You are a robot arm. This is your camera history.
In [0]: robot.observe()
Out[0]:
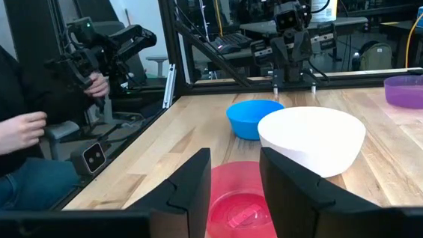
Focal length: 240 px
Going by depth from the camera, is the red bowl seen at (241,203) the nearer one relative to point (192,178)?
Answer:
no
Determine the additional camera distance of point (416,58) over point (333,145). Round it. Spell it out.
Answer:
eighty-eight inches
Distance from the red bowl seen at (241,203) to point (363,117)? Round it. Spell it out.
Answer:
fourteen inches
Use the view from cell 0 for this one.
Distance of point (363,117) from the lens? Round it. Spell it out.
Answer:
twenty inches
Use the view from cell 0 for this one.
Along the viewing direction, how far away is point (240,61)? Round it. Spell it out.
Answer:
forty-three inches
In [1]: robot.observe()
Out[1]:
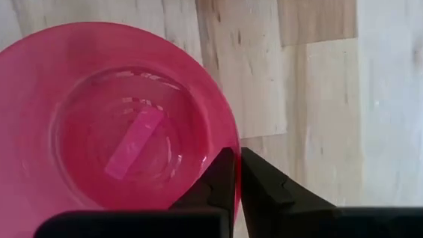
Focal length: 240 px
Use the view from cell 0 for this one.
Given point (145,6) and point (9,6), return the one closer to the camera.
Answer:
point (9,6)
